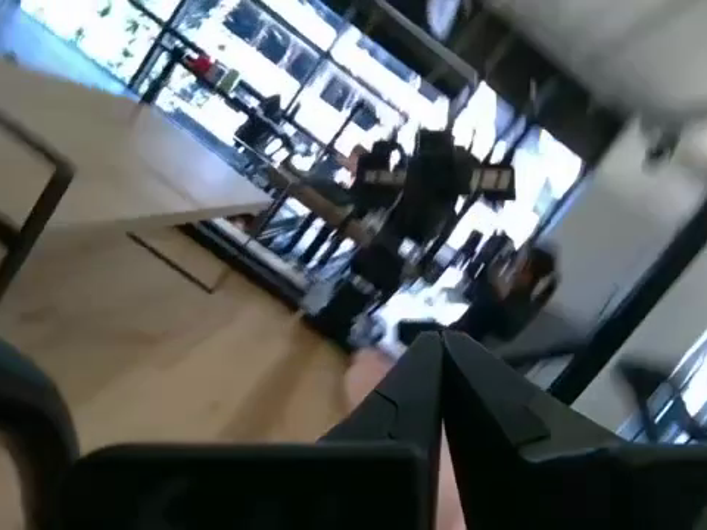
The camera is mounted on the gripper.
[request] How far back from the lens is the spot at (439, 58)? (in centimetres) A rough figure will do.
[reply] ~341 cm
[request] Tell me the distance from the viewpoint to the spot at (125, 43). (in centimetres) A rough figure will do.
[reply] ~398 cm
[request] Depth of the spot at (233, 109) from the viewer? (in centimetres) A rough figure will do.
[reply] ~387 cm
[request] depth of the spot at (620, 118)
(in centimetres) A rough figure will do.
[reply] ~319 cm
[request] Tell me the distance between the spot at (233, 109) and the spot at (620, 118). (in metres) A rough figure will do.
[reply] ~2.91 m
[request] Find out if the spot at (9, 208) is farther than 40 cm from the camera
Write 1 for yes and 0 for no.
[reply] 0
